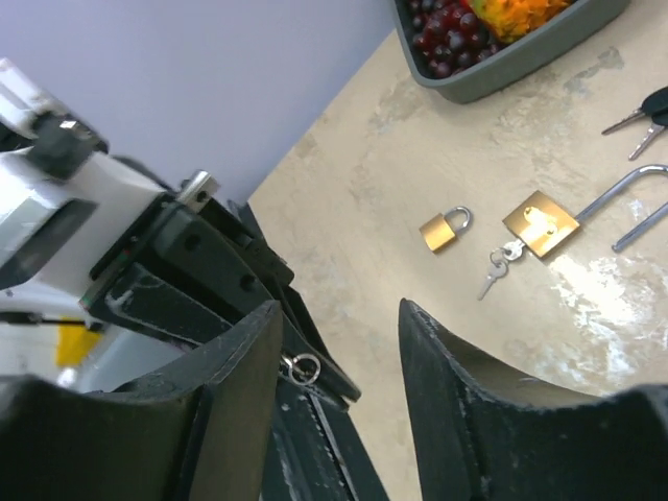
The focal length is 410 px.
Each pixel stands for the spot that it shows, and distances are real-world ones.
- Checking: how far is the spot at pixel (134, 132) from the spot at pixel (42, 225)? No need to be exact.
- About 59 centimetres, straight-line.
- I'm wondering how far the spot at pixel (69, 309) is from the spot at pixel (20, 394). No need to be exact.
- Around 17 centimetres.
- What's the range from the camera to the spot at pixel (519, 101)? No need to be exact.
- I'd estimate 46 centimetres.
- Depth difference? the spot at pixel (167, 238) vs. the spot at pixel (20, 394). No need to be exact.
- Estimated 14 centimetres.
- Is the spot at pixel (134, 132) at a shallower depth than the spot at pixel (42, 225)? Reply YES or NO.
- NO.
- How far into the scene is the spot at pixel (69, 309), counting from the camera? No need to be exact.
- About 18 centimetres from the camera.
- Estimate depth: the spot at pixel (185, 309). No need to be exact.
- Roughly 18 centimetres.
